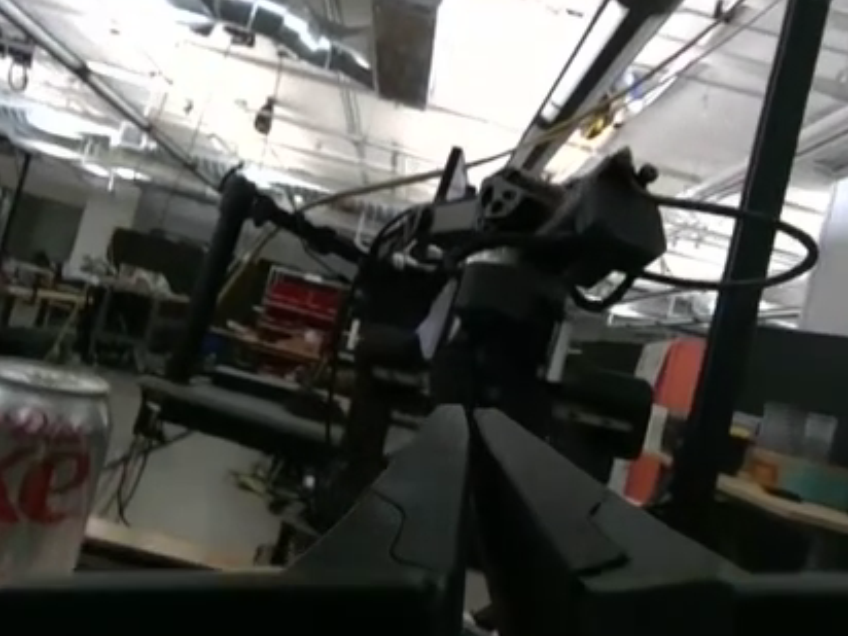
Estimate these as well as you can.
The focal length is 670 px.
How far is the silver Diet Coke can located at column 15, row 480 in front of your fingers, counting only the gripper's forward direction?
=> 11.9 cm
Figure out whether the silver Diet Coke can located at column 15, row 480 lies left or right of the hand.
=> left
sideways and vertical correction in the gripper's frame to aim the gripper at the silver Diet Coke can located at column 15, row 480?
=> left: 16.1 cm and down: 8.9 cm
